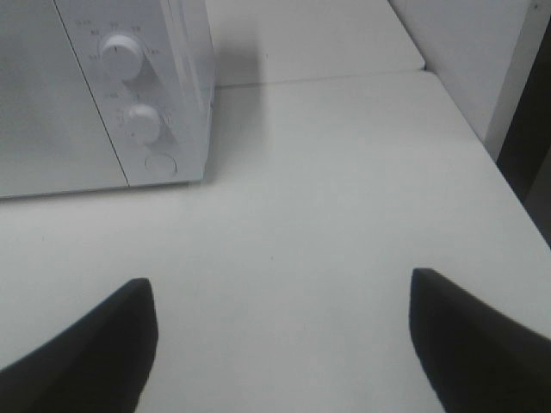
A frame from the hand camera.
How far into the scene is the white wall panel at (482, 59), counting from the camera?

56.6 cm, roughly.

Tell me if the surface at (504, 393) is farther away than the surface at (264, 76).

no

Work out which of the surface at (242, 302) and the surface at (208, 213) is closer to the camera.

It's the surface at (242, 302).

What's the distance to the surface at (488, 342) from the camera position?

I'd estimate 8.9 cm.

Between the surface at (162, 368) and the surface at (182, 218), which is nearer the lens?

Should be the surface at (162, 368).

